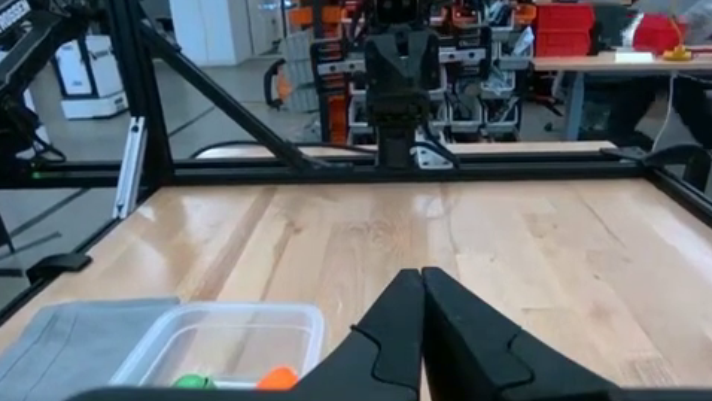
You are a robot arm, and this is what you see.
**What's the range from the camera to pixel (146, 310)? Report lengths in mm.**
419 millimetres.

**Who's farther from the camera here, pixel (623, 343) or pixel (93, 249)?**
Pixel (93, 249).

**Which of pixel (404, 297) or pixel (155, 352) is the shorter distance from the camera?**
Pixel (404, 297).

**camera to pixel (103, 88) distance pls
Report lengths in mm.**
3673 millimetres.

